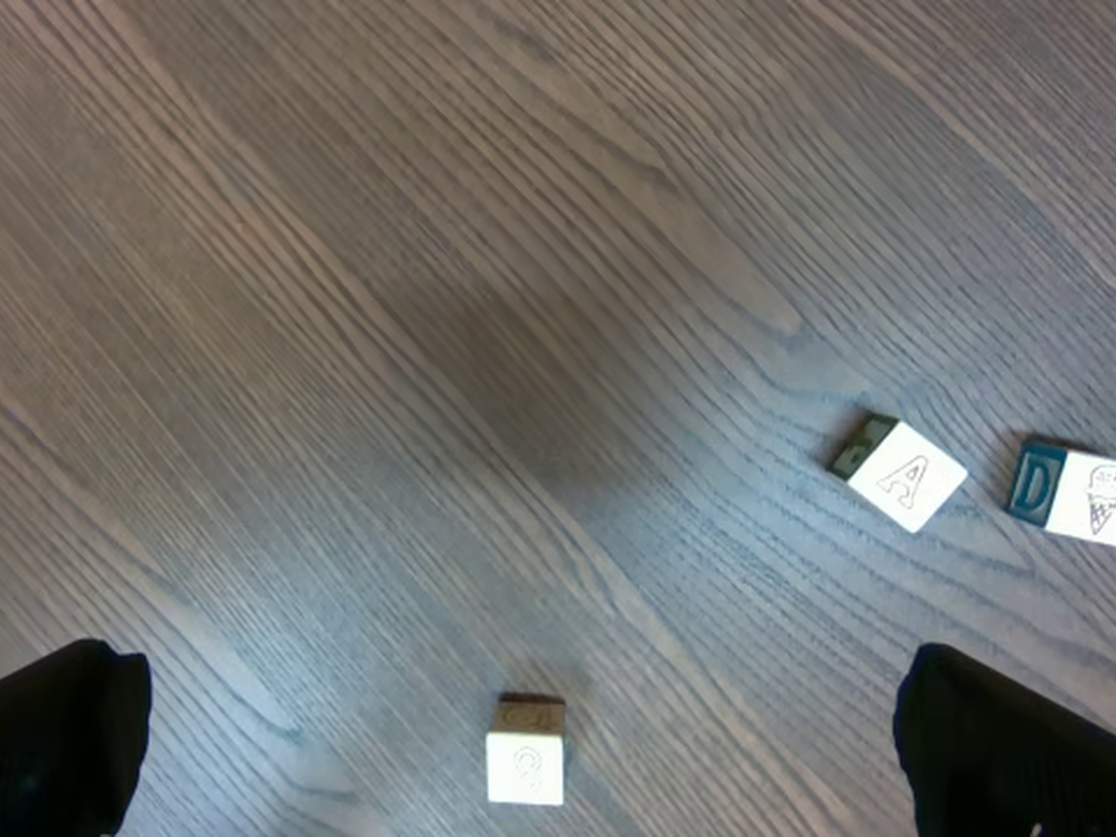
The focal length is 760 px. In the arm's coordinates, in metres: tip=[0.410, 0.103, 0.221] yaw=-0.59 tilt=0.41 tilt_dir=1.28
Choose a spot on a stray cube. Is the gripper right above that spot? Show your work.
Stray cube: at (896, 468)
Where the gripper would land: (559, 465)
Offset right in the image ≈ 0.122 m
Offset up in the image ≈ 0.006 m
Image right, in the arm's axes = (cos(yaw), sin(yaw)) = (cos(-0.59), sin(-0.59)) = (0.831, -0.556)
Image up, in the arm's axes = (-sin(yaw), cos(yaw)) = (0.556, 0.831)
Move = offset right * image right + offset up * image up = 0.122 * (0.831, -0.556) + 0.006 * (0.556, 0.831) = (0.105, -0.063) m
Goal = tip + move = (0.410, 0.103) + (0.105, -0.063) = (0.515, 0.040) m
Distance to move = sqrt(0.105^2 + (-0.063)^2) = 0.122 m
Lined up (within 0.02 m)? 0.122 >= 0.02, so no
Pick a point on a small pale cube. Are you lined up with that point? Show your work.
Small pale cube: at (1082, 491)
Where the gripper would land: (559, 465)
Offset right in the image ≈ 0.186 m
Offset up in the image ≈ -0.001 m
Image right, in the arm's axes = (cos(yaw), sin(yaw)) = (cos(-0.59), sin(-0.59)) = (0.831, -0.556)
Image up, in the arm's axes = (-sin(yaw), cos(yaw)) = (0.556, 0.831)
Move = offset right * image right + offset up * image up = 0.186 * (0.831, -0.556) + (-0.001) * (0.556, 0.831) = (0.154, -0.104) m
Goal = tip + move = (0.410, 0.103) + (0.154, -0.104) = (0.564, -0.001) m
Distance to move = sqrt(0.154^2 + (-0.104)^2) = 0.186 m
Lined up (within 0.02 m)? 0.186 >= 0.02, so no
